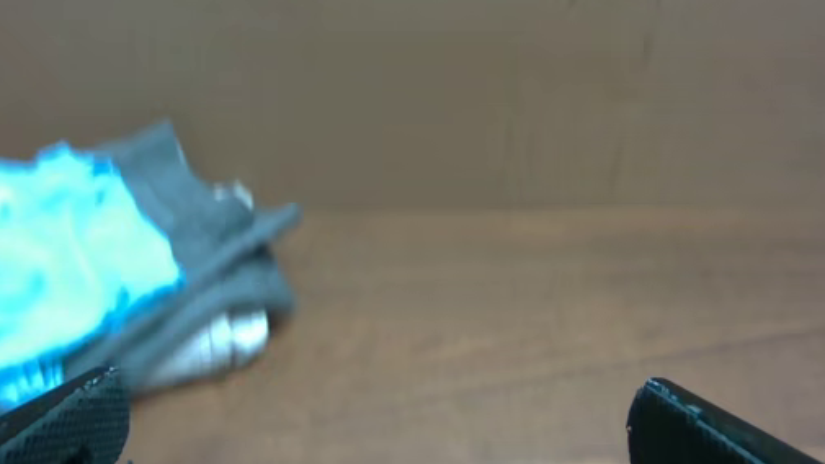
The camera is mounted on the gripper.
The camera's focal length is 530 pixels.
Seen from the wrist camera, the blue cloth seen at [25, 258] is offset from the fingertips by 23.3 cm to the left.
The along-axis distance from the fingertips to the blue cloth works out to 22.2 cm.
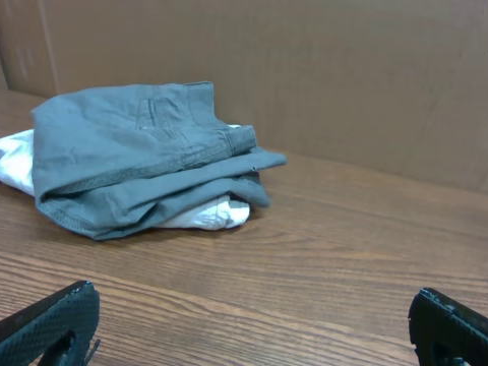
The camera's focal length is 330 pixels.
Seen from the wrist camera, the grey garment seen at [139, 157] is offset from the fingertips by 13.0 cm to the left.
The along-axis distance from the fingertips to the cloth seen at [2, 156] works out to 26.6 cm.
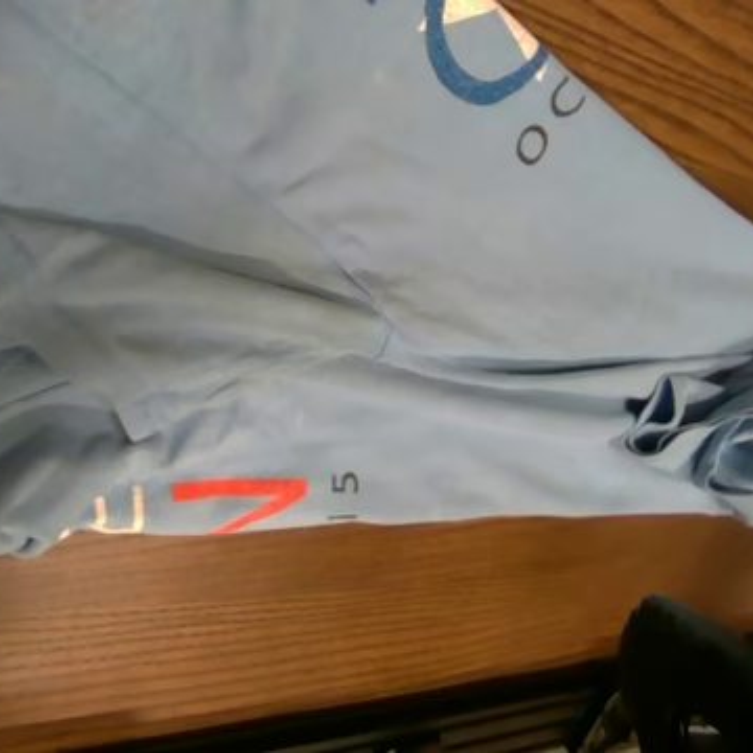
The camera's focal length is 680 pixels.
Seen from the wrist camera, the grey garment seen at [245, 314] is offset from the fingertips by 1.9 cm to the left.
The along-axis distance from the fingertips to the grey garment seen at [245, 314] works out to 14.0 cm.
